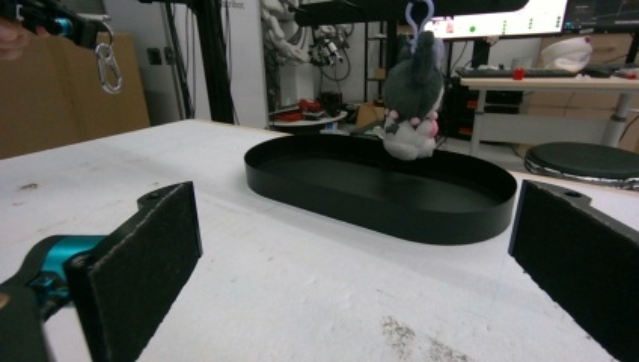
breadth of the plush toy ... 55 mm
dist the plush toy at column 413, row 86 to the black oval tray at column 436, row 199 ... 114 mm
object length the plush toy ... 112 mm
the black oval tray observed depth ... 330 mm
